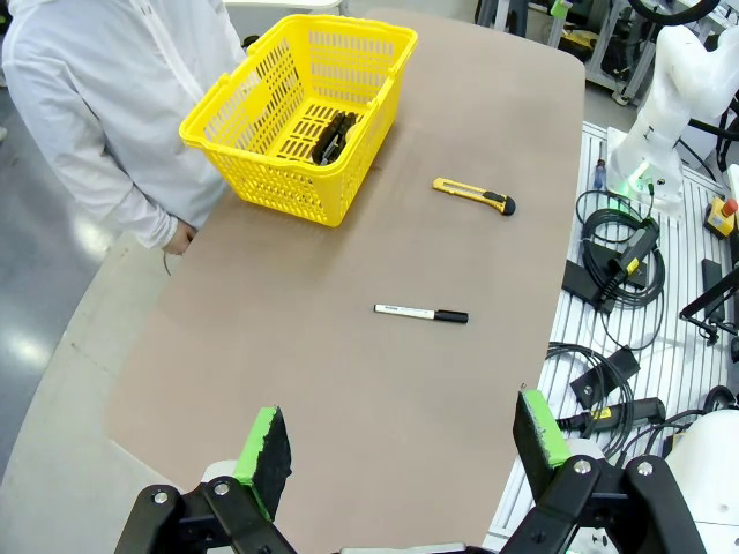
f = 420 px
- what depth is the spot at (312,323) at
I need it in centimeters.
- Close to 60.0 cm.
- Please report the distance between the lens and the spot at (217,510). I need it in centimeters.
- Maybe 8.9 cm.
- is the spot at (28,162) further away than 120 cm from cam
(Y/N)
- Y
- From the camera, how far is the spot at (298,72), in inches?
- That's 28.6 in.
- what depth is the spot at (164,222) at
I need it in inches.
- I'd say 30.1 in.
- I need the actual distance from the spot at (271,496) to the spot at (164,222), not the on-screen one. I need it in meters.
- Roughly 0.768 m.
